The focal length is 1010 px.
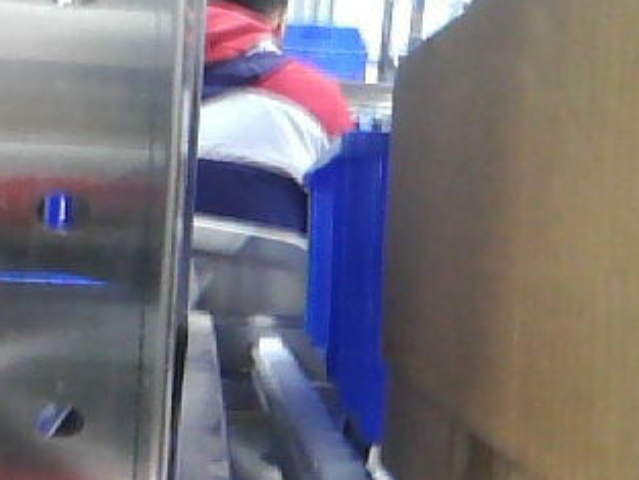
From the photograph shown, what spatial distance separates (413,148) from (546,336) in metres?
0.167

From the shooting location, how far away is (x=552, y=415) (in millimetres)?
286

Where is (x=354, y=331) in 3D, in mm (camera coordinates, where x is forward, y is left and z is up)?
(582, -20, -53)

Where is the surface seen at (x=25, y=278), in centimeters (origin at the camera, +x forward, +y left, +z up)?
(23.0, 6.8, -0.9)

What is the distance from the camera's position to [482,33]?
0.351 m

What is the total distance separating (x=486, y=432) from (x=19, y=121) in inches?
7.49

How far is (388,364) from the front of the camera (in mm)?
478

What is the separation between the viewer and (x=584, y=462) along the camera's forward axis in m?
0.265

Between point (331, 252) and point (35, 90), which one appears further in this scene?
point (331, 252)

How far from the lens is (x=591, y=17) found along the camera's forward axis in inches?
10.69

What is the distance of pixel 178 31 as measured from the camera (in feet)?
0.748

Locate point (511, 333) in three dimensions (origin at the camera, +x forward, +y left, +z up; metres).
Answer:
(0.317, -0.059, -0.029)

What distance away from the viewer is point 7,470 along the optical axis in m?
0.234

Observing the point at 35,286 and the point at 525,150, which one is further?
the point at 525,150

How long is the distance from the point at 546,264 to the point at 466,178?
0.076 meters

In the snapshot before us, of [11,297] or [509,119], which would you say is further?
[509,119]

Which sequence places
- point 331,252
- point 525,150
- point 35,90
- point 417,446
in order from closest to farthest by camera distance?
point 35,90, point 525,150, point 417,446, point 331,252

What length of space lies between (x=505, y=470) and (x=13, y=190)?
18.4 cm

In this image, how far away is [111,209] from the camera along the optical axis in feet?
0.753

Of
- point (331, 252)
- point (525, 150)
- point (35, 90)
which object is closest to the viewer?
point (35, 90)

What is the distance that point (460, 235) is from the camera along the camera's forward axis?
0.365m

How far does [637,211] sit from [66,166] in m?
0.131

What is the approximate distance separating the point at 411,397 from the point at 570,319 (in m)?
0.169
